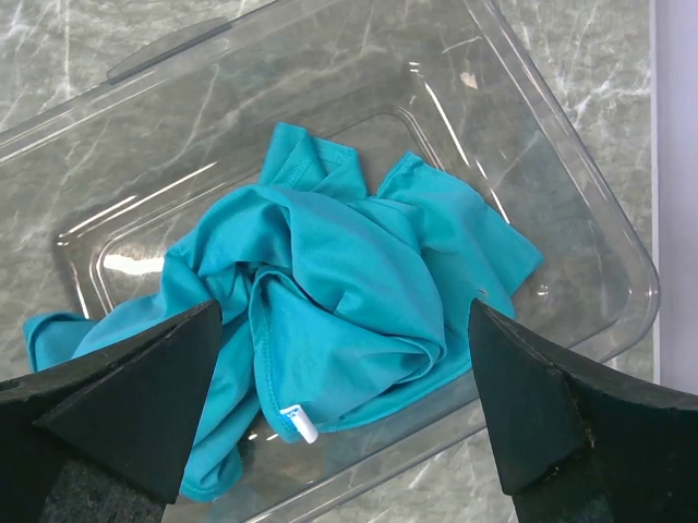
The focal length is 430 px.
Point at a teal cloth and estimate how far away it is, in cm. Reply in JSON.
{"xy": [345, 288], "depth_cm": 27.0}
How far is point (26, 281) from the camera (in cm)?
36.0
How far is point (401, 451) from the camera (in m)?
0.338
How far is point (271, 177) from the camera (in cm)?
35.6
